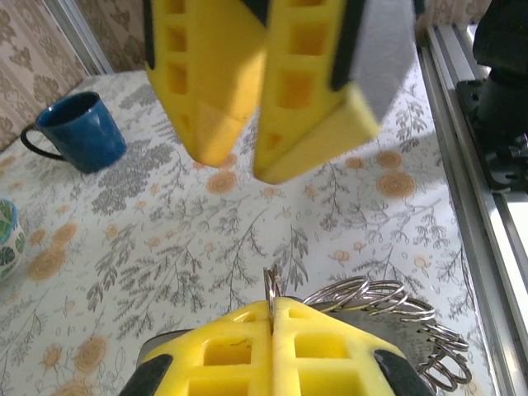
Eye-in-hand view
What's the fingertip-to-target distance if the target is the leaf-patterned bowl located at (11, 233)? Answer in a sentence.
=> The leaf-patterned bowl is located 36.2 cm from the end effector's fingertips.
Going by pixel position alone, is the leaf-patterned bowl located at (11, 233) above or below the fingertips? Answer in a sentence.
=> The leaf-patterned bowl located at (11, 233) appears above the fingertips in the photo.
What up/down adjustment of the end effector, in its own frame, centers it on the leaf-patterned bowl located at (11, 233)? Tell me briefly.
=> You'd move 10.7 cm down.
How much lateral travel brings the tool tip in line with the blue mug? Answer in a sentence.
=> Relative to the jaws, the side-to-side position of the blue mug is 24.6 cm left.
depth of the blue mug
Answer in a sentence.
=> From the viewpoint of this photo, the blue mug is 40.9 cm away.
